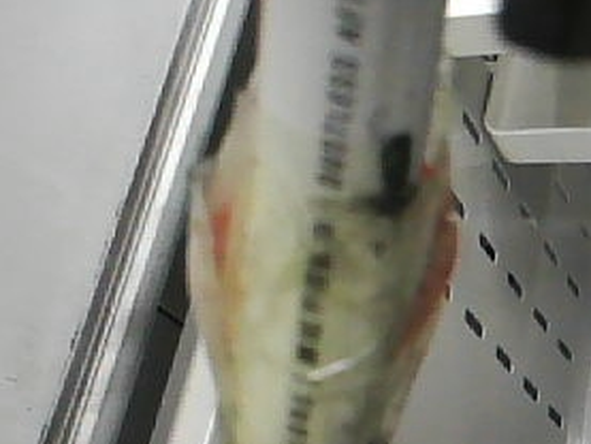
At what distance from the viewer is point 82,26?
0.249 metres

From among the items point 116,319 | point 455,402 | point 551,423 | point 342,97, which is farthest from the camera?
point 551,423

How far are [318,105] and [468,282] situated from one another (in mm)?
403

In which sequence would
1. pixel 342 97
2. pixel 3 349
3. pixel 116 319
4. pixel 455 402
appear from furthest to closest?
pixel 455 402, pixel 116 319, pixel 3 349, pixel 342 97

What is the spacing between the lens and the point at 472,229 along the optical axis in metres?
0.479

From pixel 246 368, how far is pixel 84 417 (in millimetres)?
157

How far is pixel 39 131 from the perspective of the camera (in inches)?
9.27

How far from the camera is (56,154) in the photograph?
0.240m

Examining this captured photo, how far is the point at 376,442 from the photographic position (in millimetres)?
101

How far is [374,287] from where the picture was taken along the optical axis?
0.089 m

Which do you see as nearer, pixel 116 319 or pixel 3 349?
pixel 3 349

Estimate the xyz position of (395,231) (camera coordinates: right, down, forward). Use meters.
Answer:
(0.008, 0.001, 0.087)

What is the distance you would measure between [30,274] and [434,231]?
0.157m

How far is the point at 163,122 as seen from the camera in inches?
10.73

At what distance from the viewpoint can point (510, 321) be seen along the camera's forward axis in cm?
52.2

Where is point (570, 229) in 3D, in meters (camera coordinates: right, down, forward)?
(0.159, 0.005, 0.610)

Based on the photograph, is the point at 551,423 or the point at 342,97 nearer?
the point at 342,97

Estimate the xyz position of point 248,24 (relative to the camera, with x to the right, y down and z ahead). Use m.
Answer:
(-0.014, -0.057, 0.308)

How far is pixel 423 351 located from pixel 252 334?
18 mm

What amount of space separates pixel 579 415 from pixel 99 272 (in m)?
0.439

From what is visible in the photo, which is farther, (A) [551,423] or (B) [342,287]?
(A) [551,423]

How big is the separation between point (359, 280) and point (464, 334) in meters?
0.391

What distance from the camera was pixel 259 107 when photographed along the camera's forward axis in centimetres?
8.7
